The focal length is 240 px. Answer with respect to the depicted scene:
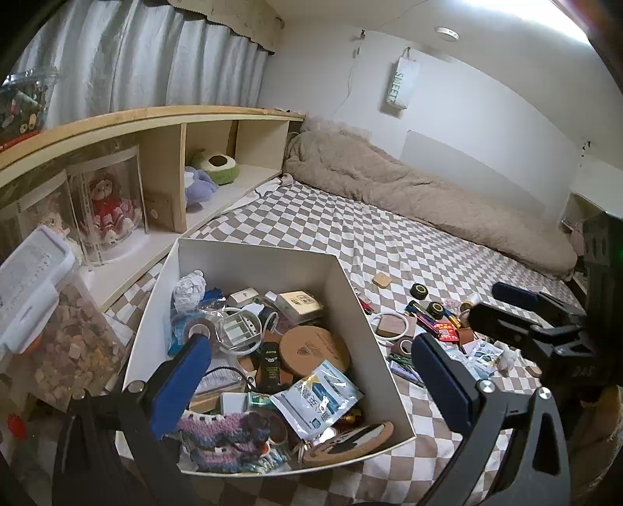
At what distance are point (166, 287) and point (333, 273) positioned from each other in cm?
26.1

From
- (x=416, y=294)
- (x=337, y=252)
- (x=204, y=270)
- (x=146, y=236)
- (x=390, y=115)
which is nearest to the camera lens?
(x=204, y=270)

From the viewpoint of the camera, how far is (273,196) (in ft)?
2.745

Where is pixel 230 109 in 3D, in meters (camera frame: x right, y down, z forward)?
(-0.193, -0.386, 0.470)

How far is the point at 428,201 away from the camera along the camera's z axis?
3.349ft

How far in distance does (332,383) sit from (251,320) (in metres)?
0.144

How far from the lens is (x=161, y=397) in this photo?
0.204 ft

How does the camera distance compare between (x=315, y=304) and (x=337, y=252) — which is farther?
(x=337, y=252)

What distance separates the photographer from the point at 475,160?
41.91 inches

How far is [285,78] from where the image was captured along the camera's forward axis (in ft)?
3.474

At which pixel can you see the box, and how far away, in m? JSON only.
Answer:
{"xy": [392, 325], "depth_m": 0.448}

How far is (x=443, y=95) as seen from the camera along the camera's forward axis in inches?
36.27

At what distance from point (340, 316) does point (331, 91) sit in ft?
4.169

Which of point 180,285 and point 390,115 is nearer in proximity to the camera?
point 180,285

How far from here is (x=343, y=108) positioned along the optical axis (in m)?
1.111

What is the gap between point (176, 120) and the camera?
1.063 feet

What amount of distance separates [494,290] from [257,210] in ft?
2.168

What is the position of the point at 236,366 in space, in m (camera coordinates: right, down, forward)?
(-0.092, 0.125, 0.275)
